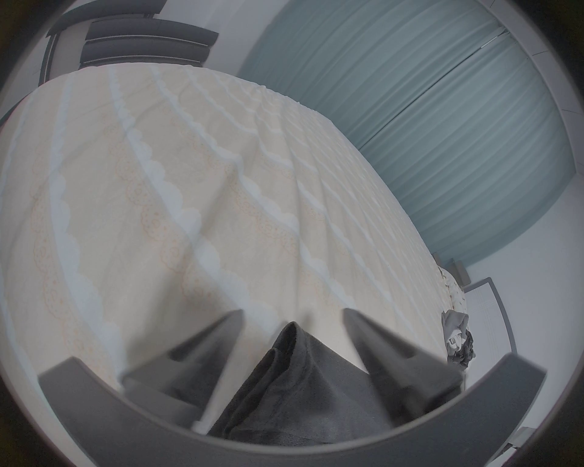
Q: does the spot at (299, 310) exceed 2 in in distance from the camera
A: Yep
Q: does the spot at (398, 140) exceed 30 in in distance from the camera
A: Yep
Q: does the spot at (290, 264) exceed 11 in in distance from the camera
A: Nope
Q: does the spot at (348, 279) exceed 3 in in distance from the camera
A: Yep
